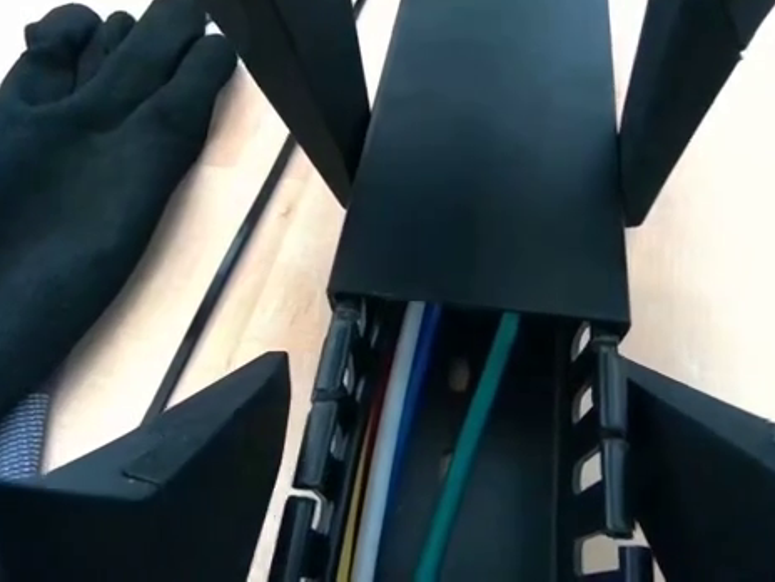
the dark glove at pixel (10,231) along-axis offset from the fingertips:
2.2 inches.
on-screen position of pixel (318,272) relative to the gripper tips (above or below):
Above.
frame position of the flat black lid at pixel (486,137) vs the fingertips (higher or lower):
Higher.
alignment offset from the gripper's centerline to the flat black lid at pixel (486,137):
Right: 0.3 inches; up: 1.8 inches.
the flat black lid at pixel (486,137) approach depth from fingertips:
0.5 inches.
